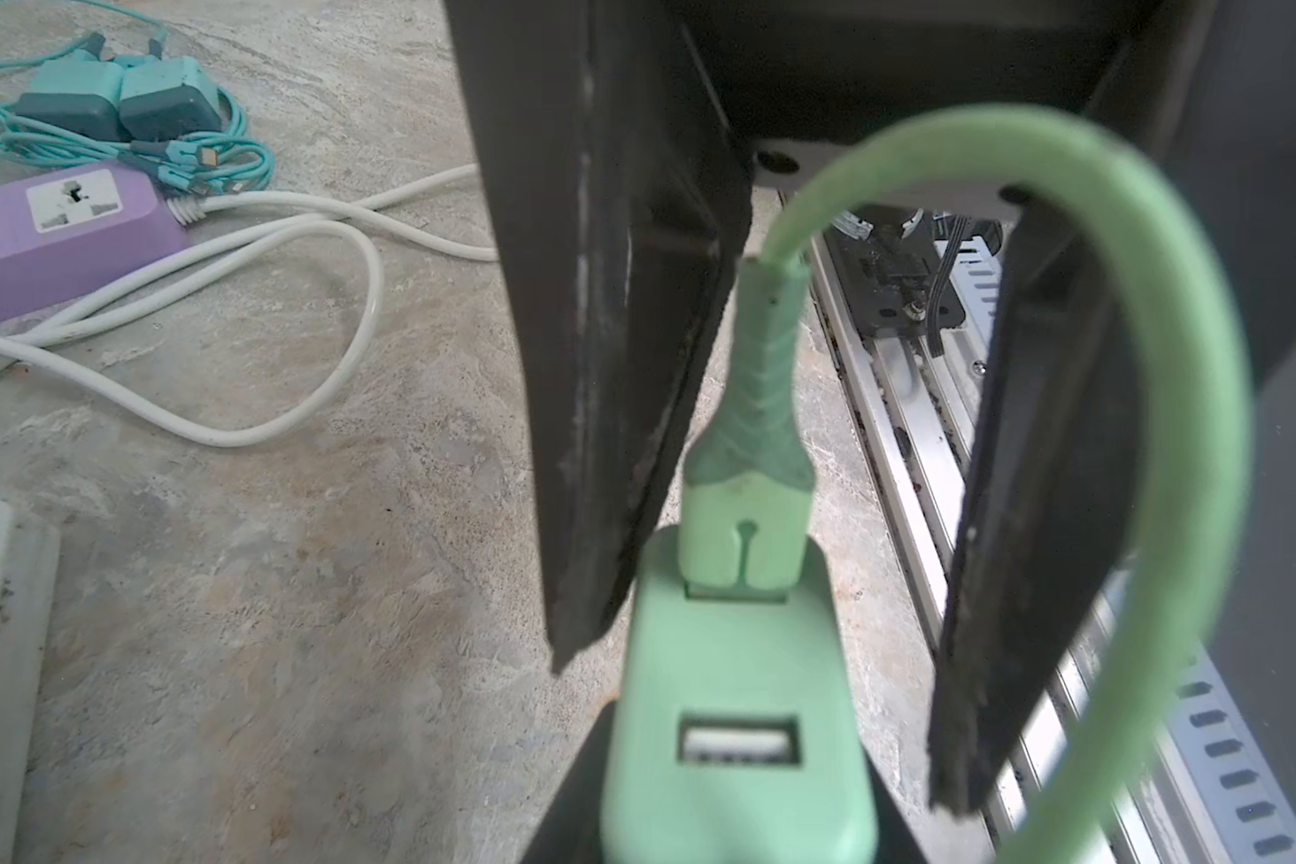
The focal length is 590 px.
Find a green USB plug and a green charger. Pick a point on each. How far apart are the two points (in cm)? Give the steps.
Green USB plug: at (746, 534), depth ≈ 7.0 cm
Green charger: at (737, 744), depth ≈ 6.1 cm
Offset in the image plane ≈ 1.8 cm
Depth offset = 7.0 - 6.1 = 0.9 cm
Straight-line distance = √(offset in the image plane² + depth offset²) = √(1.8² + 0.9²) = 2.0 cm
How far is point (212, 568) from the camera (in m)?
0.246
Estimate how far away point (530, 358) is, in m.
0.065
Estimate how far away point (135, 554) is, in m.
0.245
